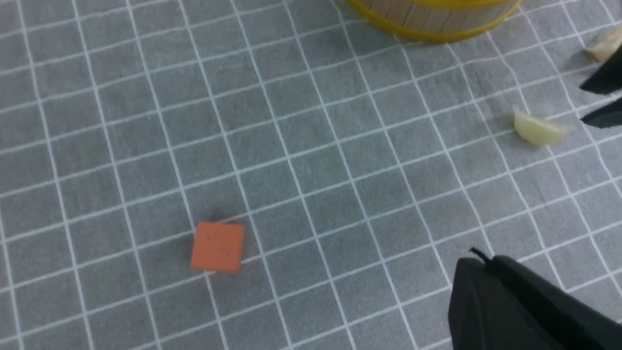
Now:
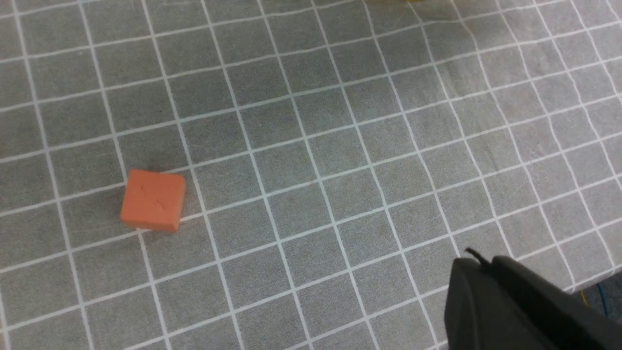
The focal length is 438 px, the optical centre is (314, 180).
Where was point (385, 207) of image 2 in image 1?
[432, 243]
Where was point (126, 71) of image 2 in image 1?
[190, 129]
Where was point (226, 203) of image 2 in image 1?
[281, 245]
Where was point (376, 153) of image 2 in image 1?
[420, 191]
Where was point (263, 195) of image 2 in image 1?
[315, 236]
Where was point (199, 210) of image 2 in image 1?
[257, 252]
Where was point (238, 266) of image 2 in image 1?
[294, 303]
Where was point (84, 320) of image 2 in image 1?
out of view
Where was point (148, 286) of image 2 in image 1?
[215, 323]
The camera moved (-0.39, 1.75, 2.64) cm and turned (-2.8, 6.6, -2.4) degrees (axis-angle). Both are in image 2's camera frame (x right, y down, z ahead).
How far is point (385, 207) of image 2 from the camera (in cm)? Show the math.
Same point in image 1: (432, 243)
Lens distortion: small
With the camera's turn undone = (432, 243) rotated by (2.8, -6.6, 2.4) degrees = (377, 224)
Disparity in y = 224 - 207 = 17 px
Pixels from centre = 224 - 180 = 44 px
Depth = (focal length × move down - pixels from centre × move ahead) / disparity = (438 × 1.75 - 44 × 2.64) / 17 = (766.5 - 116.16) / 17 = 650.34 / 17 = 38.3 cm
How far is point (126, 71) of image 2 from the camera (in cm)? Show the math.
Same point in image 1: (190, 129)
Lens distortion: small
With the camera's turn undone = (190, 129) rotated by (2.8, -6.6, 2.4) degrees = (135, 98)
Disparity in y = 98 - 71 = 27 px
Pixels from centre = 98 - 180 = -82 px
Depth = (focal length × move down - pixels from centre × move ahead) / disparity = (438 × 1.75 - (-82) × 2.64) / 27 = (766.5 - (-216.48)) / 27 = 982.98 / 27 = 36.4 cm
